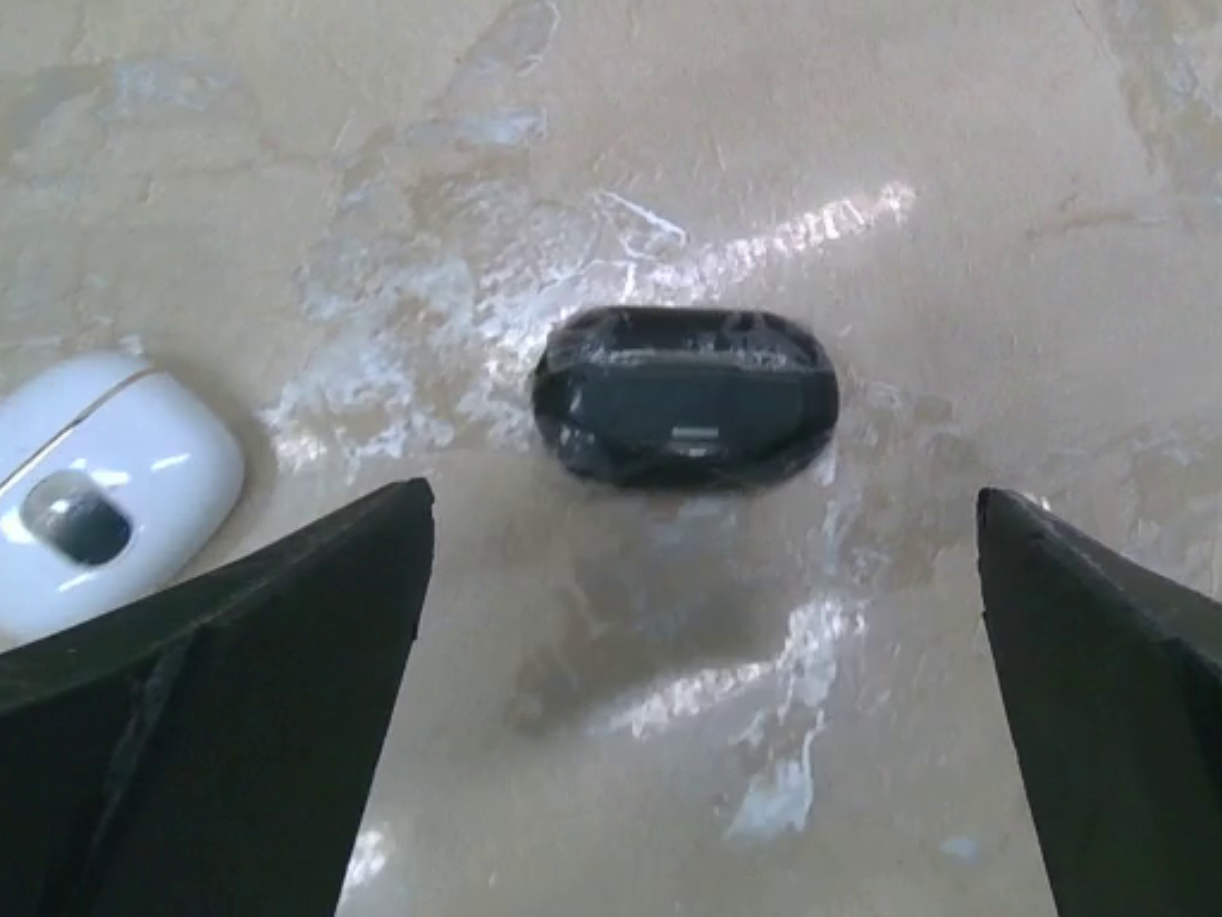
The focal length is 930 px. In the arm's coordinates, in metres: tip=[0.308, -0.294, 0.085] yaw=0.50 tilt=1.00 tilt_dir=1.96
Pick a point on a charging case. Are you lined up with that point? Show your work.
Charging case: at (108, 474)
Spot straight below the gripper: (666, 500)
Offset right in the image ≈ -0.106 m
Offset up in the image ≈ 0.004 m
Image right, in the arm's axes = (cos(yaw), sin(yaw)) = (cos(0.50), sin(0.50)) = (0.878, 0.479)
Image up, in the arm's axes = (-sin(yaw), cos(yaw)) = (-0.479, 0.878)
Move = offset right × image right + offset up × image up = -0.106 × (0.878, 0.479) + 0.004 × (-0.479, 0.878) = (-0.095, -0.047) m
Goal = tip + move = (0.308, -0.294) + (-0.095, -0.047) = (0.213, -0.341) m
Distance to move = √((-0.095)² + (-0.047)²) = 0.106 m
Lined up (within 0.02 m)? 0.106 ≥ 0.02, so no
